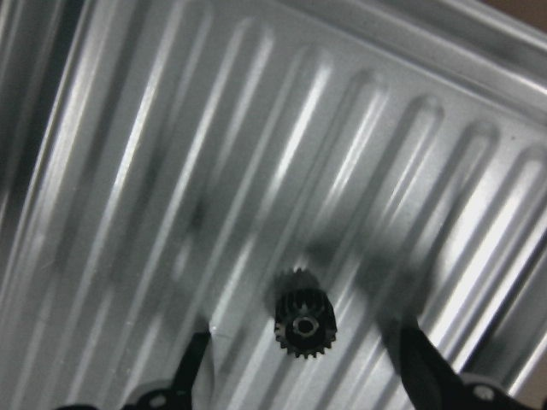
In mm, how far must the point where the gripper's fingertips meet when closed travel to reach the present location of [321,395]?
18

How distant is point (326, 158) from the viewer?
131 millimetres

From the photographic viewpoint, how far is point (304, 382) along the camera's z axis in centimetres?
14.9

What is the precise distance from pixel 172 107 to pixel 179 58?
0.015m

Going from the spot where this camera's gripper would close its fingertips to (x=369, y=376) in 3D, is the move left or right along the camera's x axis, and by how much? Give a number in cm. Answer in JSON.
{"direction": "right", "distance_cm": 2.1}

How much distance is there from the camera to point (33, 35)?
0.400 ft

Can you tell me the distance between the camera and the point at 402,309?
141mm

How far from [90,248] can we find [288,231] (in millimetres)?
71

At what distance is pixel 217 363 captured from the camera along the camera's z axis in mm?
149

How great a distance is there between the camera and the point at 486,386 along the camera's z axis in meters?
0.106

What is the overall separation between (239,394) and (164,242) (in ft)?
0.189

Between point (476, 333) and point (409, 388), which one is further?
point (476, 333)

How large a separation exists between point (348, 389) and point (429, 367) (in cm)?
4.2

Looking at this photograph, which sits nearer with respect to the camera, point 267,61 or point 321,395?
point 267,61

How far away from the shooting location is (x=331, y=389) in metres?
0.149

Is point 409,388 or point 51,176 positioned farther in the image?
point 51,176

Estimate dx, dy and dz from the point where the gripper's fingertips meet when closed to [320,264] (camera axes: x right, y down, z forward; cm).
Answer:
(0.4, -3.8, -2.1)

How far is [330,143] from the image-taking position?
129mm

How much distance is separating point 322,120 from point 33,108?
0.095 meters

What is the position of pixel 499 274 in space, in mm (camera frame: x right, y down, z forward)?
(77, 25, 137)

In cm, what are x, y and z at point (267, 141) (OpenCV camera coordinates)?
(-0.4, -2.0, 13.0)

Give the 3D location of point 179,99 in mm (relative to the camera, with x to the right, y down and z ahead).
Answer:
(-32, -33, 128)

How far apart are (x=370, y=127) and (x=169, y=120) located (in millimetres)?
66

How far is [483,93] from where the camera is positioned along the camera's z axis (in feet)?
0.408
